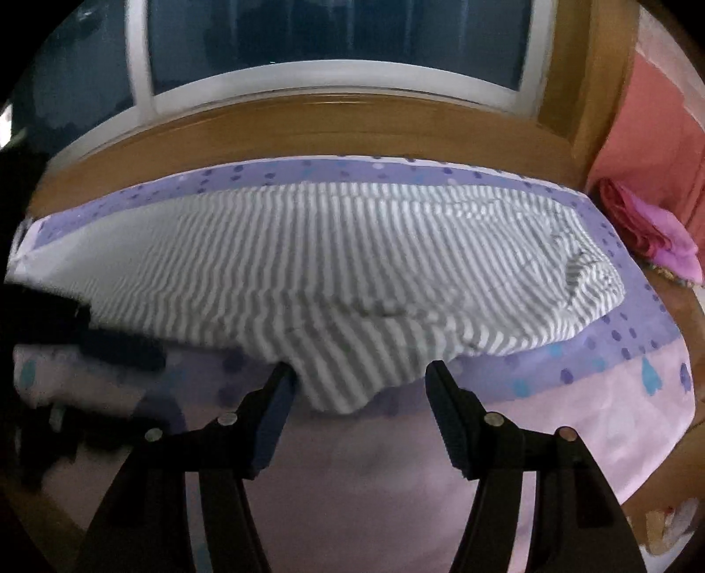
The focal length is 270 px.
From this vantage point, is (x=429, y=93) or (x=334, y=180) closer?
(x=334, y=180)

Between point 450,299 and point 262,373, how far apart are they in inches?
4.92

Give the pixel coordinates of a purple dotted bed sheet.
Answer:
(617, 352)

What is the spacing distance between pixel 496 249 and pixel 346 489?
8.08 inches

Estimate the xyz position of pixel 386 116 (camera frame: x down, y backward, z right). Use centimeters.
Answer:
(-23.6, -29.7, 4.1)

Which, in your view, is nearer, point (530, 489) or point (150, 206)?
point (530, 489)

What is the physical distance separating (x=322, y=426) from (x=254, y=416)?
6.0cm

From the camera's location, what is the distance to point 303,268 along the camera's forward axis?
0.19 metres

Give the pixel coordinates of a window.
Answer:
(334, 39)

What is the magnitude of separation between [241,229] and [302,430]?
6.88 inches

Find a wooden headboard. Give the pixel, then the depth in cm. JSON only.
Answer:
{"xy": [352, 128], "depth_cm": 30.7}

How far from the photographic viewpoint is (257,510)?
9.6 centimetres

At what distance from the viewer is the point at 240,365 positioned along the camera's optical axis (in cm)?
14.6

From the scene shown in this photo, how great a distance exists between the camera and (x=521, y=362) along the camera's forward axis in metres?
0.15

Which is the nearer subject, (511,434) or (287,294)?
(511,434)

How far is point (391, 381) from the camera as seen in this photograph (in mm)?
134

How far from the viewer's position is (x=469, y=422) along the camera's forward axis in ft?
0.24

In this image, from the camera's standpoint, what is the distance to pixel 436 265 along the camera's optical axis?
0.631ft

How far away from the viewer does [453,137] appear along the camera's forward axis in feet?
1.04

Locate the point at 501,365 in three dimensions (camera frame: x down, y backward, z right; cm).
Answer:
(4.3, -14.9, 9.2)
